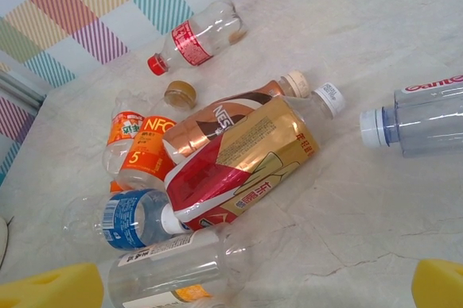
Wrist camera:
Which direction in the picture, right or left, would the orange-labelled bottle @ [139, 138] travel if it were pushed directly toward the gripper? right
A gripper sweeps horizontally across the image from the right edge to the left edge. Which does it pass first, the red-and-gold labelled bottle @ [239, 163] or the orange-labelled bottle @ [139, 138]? the red-and-gold labelled bottle
